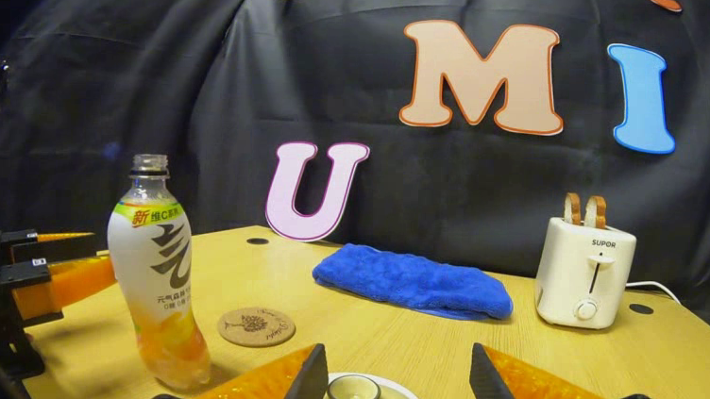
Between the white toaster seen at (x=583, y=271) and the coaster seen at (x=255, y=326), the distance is 431 mm.
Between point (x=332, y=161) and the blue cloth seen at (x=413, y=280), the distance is 468 mm.
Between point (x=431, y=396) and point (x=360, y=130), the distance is 707 mm.
